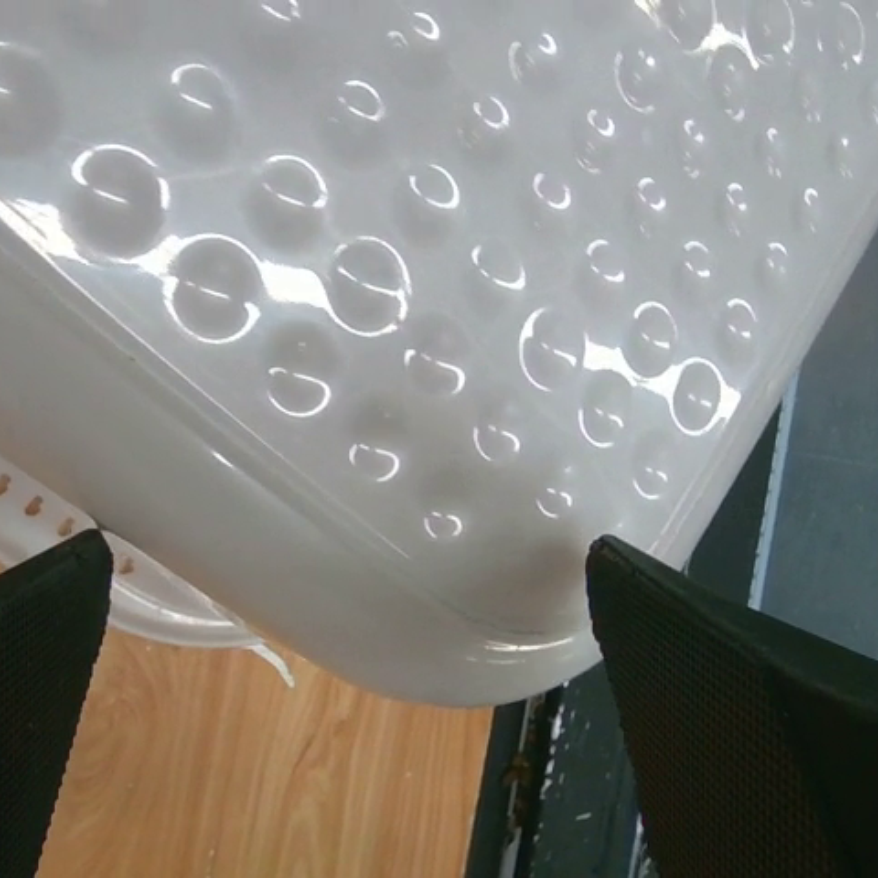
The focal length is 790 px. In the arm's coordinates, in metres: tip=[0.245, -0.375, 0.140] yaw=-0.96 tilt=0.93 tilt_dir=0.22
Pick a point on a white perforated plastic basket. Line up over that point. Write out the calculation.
White perforated plastic basket: pixel (331, 288)
Spot straight below the gripper: (344, 545)
Gap right in the picture ≈ -0.011 m
Gap up in the picture ≈ 0.045 m
Picture right, in the arm's axes = (cos(yaw), sin(yaw)) = (cos(-0.96), sin(-0.96)) = (0.574, -0.819)
Picture up, in the arm's axes = (-sin(yaw), cos(yaw)) = (0.819, 0.574)
Move = gap right × picture right + gap up × picture up = -0.011 × (0.574, -0.819) + 0.045 × (0.819, 0.574) = (0.031, 0.035) m
Goal = tip + move = (0.245, -0.375) + (0.031, 0.035) = (0.276, -0.340) m
Distance to move = √(0.031² + 0.035²) = 0.047 m
Lined up already (within 0.02 m)? 0.047 ≥ 0.02, so no
